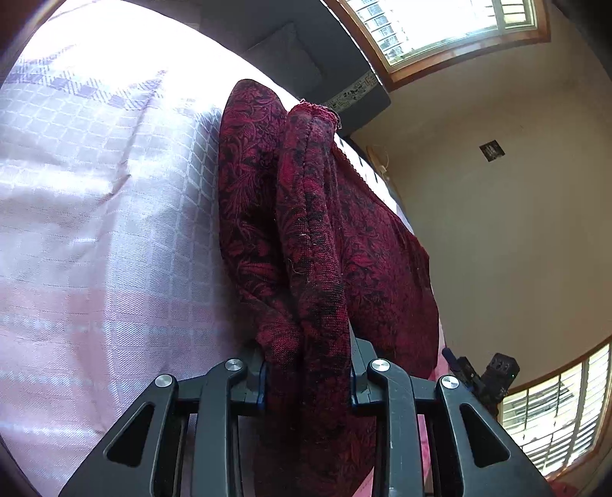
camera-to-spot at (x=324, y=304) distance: 3 inches
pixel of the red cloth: (x=318, y=237)
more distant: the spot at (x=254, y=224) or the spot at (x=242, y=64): The spot at (x=242, y=64)
